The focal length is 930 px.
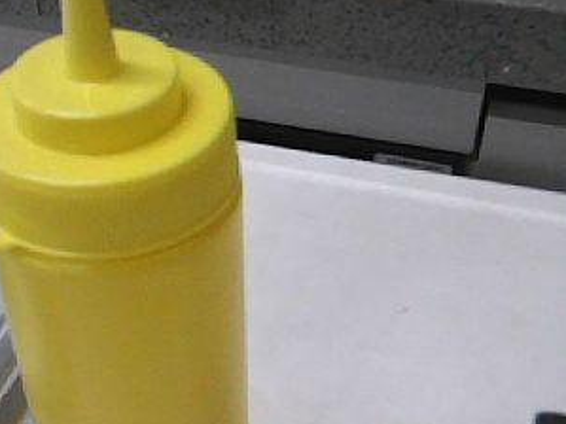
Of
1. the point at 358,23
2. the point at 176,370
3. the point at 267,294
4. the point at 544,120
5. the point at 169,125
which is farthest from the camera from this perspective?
the point at 544,120

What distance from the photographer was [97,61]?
19.5 cm

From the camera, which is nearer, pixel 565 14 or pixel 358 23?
pixel 565 14

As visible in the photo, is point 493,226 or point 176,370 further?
point 493,226

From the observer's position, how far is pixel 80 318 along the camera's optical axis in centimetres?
20.4

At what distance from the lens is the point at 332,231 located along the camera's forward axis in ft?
1.416

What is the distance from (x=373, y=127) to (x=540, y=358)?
15.5cm

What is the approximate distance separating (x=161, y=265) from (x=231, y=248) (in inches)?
0.87

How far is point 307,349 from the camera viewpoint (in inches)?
14.72

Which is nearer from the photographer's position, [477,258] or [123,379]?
[123,379]

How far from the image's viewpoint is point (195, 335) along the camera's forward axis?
0.217 metres

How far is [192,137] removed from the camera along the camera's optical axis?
197 millimetres

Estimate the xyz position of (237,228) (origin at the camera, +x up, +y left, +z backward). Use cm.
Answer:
(-0.4, 1.1, -21.9)

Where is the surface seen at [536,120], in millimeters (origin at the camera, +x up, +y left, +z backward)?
(43, -120, -455)

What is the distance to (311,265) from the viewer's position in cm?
41.3

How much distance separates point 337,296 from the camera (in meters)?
0.398

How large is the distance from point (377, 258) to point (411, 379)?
71mm

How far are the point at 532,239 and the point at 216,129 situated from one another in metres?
0.266

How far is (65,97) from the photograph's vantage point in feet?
0.631

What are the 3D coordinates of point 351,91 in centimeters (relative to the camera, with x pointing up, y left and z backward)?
(6.0, -3.4, -47.0)

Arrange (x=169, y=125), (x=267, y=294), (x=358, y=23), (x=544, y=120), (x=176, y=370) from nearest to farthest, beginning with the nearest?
(x=169, y=125)
(x=176, y=370)
(x=267, y=294)
(x=358, y=23)
(x=544, y=120)

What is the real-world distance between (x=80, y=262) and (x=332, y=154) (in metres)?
0.310

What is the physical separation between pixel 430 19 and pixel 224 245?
236 millimetres
